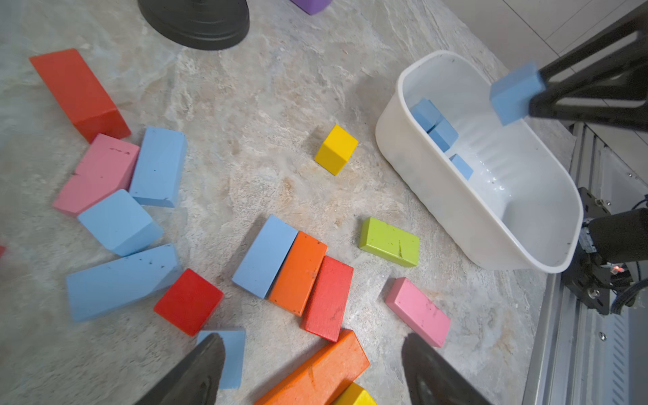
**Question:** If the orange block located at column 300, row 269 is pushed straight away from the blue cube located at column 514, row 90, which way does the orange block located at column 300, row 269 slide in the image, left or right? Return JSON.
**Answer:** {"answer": "left"}

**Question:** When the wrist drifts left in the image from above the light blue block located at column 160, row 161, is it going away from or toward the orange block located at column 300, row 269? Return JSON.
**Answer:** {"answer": "away from"}

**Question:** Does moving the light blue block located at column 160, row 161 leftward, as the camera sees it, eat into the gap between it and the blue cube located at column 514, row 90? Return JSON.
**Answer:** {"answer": "no"}

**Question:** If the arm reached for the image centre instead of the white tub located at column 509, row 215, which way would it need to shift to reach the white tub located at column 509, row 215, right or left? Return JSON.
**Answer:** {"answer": "right"}

